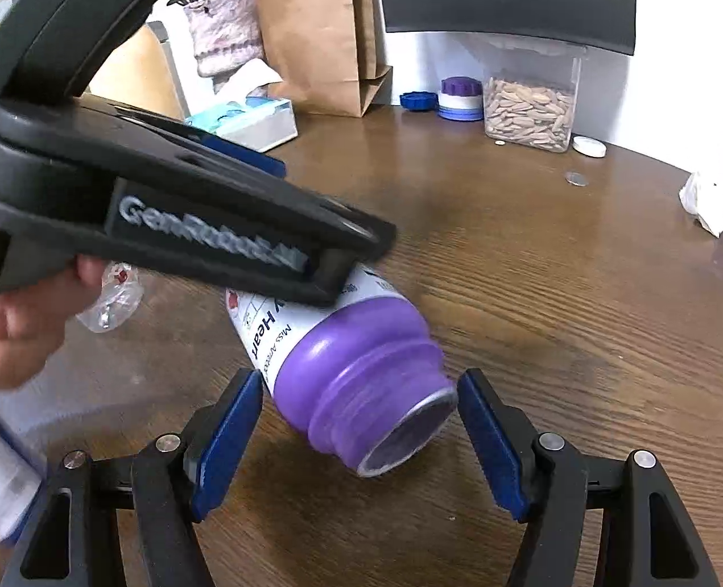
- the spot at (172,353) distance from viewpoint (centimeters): 18.6
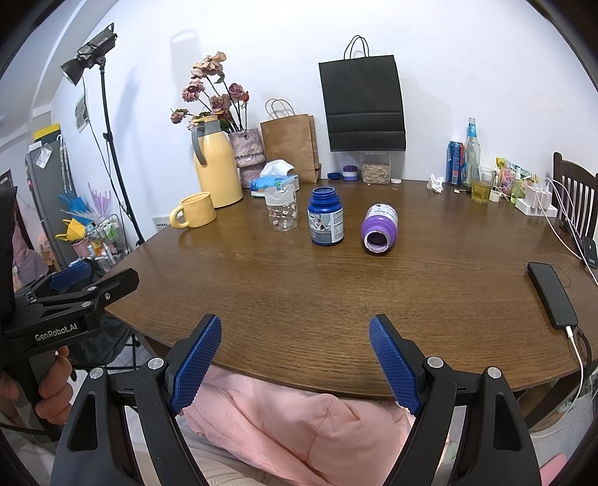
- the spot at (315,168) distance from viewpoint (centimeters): 82.1
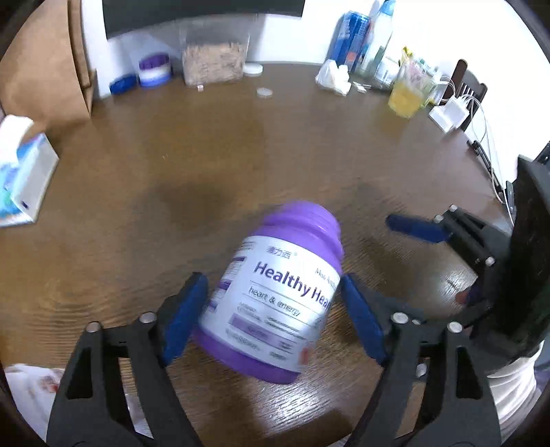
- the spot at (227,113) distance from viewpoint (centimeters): 24.1
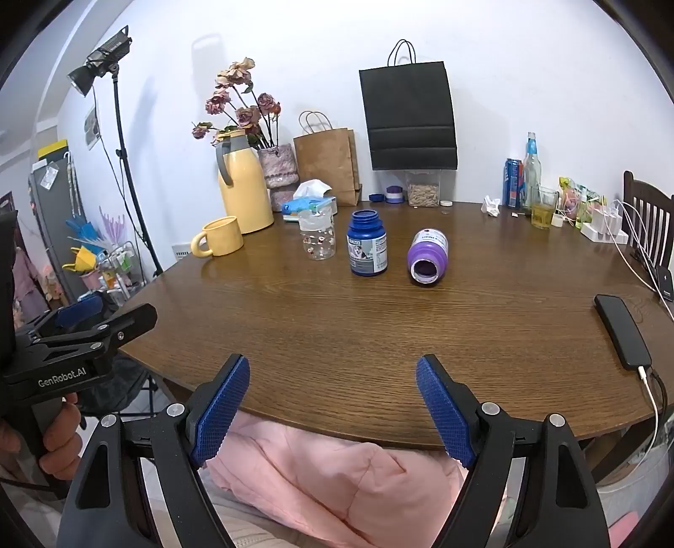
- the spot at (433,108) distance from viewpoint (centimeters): 54.3
